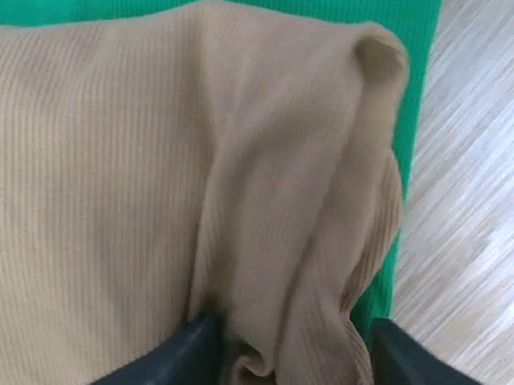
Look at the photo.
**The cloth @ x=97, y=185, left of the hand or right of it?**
left

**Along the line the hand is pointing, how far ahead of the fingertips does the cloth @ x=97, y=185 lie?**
21 mm

